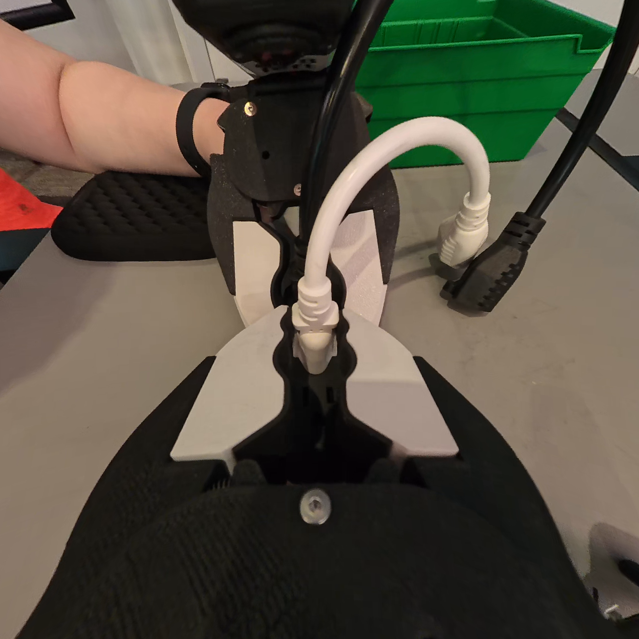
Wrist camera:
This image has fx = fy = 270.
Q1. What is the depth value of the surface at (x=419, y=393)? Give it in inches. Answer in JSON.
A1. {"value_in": 3.1}

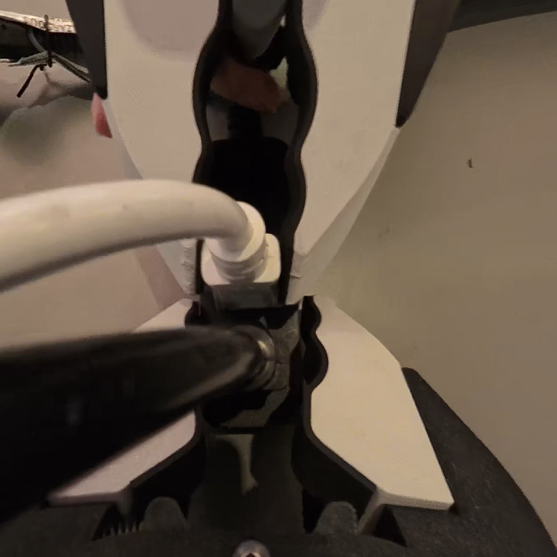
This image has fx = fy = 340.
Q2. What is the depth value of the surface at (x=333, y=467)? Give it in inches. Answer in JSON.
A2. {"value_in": 2.5}

